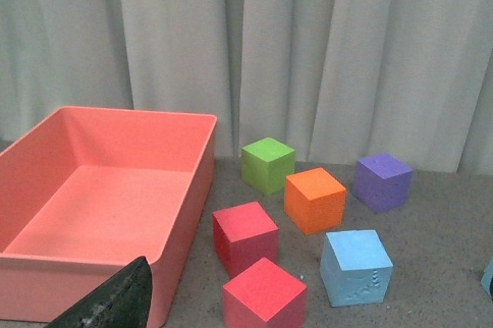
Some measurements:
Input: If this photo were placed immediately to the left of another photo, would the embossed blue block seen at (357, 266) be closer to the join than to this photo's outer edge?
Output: yes
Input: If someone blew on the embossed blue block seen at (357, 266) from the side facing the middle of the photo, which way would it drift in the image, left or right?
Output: right
